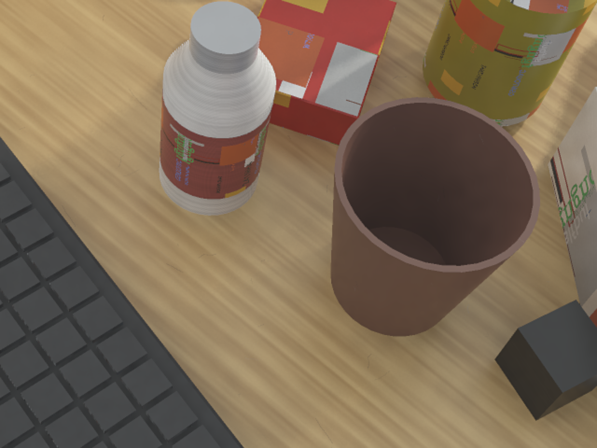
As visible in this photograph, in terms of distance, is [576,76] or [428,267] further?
[576,76]

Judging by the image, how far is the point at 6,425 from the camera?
1.370ft

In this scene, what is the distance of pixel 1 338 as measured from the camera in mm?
437

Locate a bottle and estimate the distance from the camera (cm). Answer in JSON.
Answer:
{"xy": [215, 111], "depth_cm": 43.9}

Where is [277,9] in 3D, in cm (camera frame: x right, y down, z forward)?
(-1.2, -11.7, 54.8)

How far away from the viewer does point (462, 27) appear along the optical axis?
1.683ft

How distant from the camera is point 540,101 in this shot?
21.84 inches

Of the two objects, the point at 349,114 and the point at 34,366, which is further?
the point at 349,114

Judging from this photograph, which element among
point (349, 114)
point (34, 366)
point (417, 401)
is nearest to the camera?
point (34, 366)

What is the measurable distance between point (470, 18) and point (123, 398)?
25.2 centimetres

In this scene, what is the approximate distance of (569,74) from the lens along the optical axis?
1.944 feet

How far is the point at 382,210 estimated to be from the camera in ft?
1.65

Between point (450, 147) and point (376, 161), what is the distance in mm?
35

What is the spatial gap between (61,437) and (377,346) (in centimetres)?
15.3

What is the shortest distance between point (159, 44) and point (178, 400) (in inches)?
8.62

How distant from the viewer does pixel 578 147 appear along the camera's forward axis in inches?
20.24

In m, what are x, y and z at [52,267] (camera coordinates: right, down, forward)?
(-0.113, 0.020, 0.459)

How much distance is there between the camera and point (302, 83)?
1.716 ft

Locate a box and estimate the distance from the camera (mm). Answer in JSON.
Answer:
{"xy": [322, 61], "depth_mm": 533}
